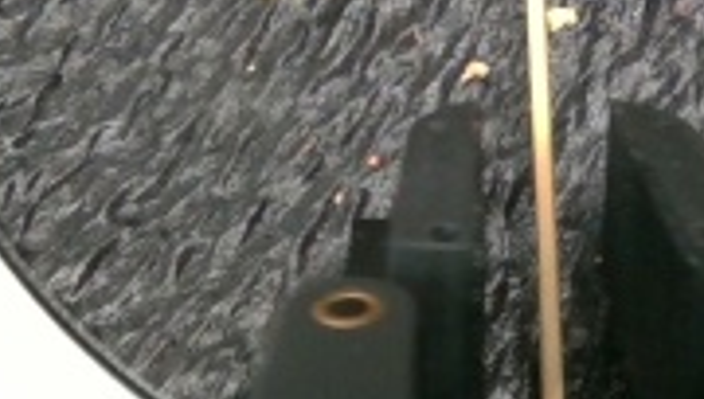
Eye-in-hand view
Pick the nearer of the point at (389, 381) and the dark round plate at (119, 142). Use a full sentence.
Of the point at (389, 381) and the dark round plate at (119, 142), the lower depth value goes to the point at (389, 381).
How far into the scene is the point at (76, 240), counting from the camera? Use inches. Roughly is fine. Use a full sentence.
The estimated depth of the point at (76, 240) from the camera is 4 in.
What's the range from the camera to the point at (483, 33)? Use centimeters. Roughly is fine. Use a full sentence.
The z-distance from the camera to the point at (483, 33) is 12 cm.
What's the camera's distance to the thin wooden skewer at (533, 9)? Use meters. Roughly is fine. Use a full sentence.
The thin wooden skewer at (533, 9) sits 0.12 m from the camera.
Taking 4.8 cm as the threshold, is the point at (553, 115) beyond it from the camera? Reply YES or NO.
YES.
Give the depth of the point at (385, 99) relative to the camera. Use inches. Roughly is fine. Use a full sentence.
The range from the camera to the point at (385, 99) is 5 in.
